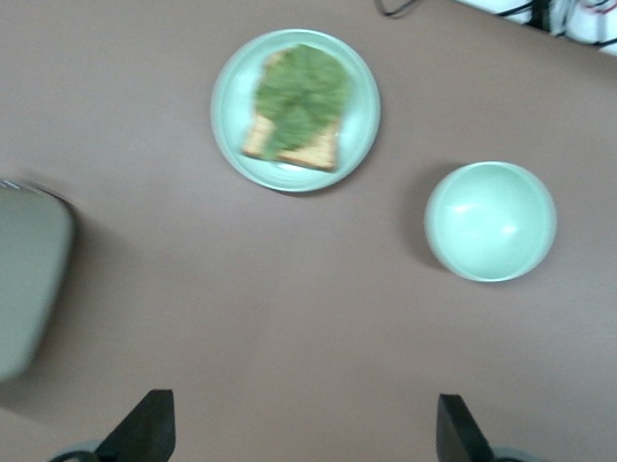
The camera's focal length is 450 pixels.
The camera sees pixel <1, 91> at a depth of 62.4 cm.
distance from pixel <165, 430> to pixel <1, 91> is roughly 65.1 cm
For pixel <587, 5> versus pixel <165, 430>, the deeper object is pixel <587, 5>.
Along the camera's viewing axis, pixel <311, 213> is 56.8 cm out.
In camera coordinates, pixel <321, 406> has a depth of 55.6 cm.
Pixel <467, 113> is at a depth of 54.9 cm.
